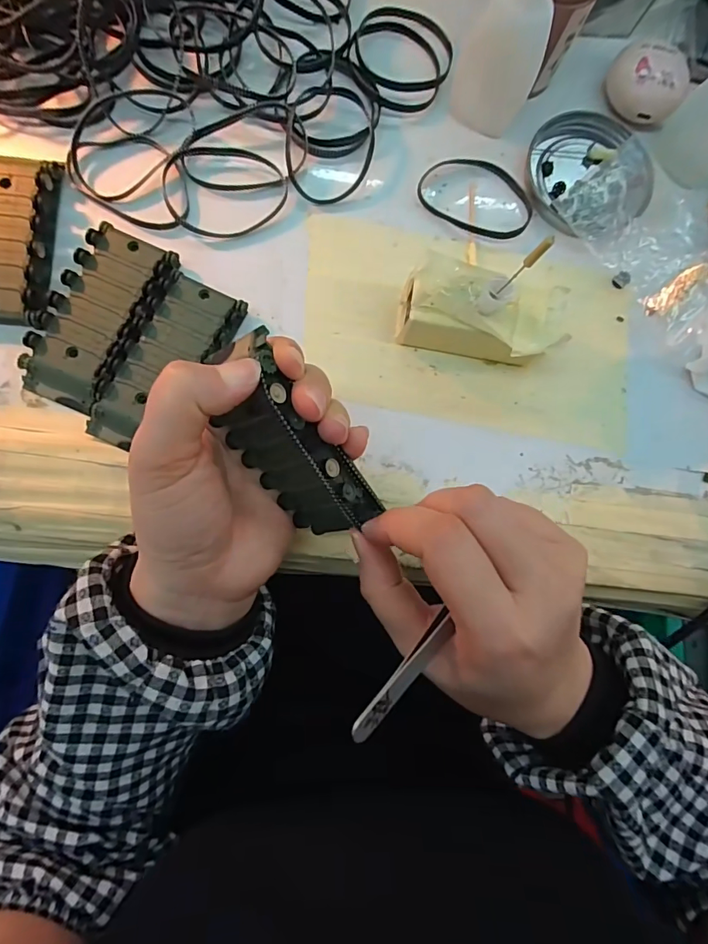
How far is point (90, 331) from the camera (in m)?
0.232
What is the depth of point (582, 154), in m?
0.279
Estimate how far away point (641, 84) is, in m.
0.274
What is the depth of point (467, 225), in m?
0.276
